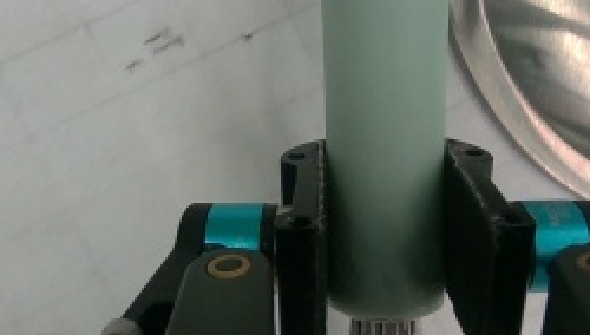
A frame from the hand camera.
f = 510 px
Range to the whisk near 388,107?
8.4cm.
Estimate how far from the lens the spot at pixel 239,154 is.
12.8cm.
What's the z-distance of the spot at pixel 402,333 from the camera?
8.9cm.
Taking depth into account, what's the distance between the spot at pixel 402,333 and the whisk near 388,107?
4.0cm.
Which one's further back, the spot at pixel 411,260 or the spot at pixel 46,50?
The spot at pixel 46,50.
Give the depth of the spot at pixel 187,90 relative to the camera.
12.8cm.
